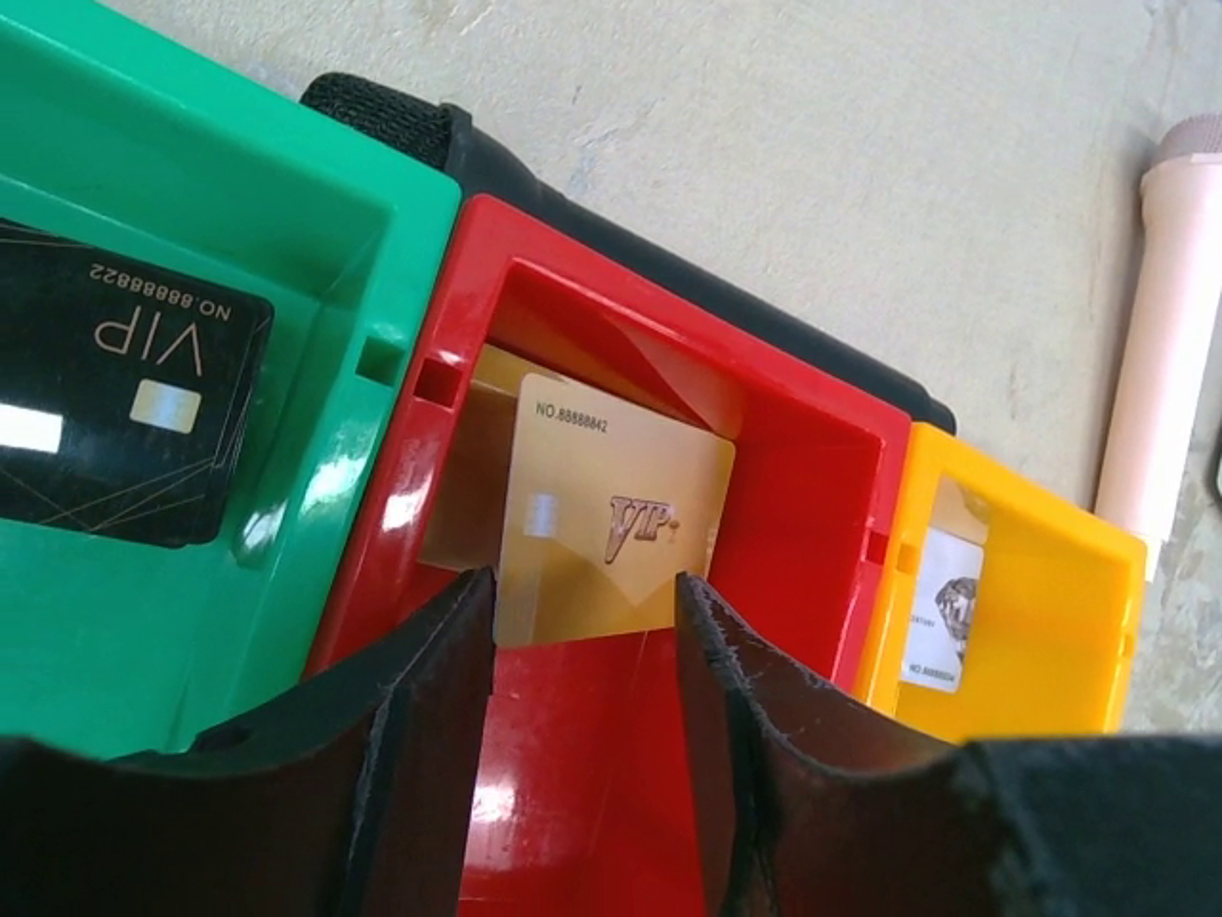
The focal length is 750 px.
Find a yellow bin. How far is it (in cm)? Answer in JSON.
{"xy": [1062, 574], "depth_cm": 24.9}
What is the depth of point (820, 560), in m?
0.184
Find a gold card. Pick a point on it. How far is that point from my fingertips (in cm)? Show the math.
Where the fingertips would meet: at (582, 587), depth: about 14.8 cm
Gold card: at (617, 486), depth: about 17.4 cm
Ahead = object depth - fingertip depth = 17.4 - 14.8 = 2.6 cm
Right of the fingertips: about 0.7 cm
Down from the fingertips: about -1.9 cm
Straight-line distance = sqrt(ahead^2 + right^2 + down^2) = sqrt(2.6^2 + 0.7^2 + (-1.9)^2) = 3.3 cm
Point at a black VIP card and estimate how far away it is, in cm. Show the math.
Pixel: (128, 358)
Edge pixels: (71, 528), (138, 261)
Apparent size = sqrt((138 - 71)^2 + (528 - 261)^2) = 275 px
Physical size: about 5.3 cm
Distance from the camera = focal length * physical size / apparent size = 750 * 5.3 / 275 = 14.5 cm
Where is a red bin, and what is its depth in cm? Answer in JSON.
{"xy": [583, 830], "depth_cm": 22.0}
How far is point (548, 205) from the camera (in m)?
0.178
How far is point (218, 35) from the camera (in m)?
0.180
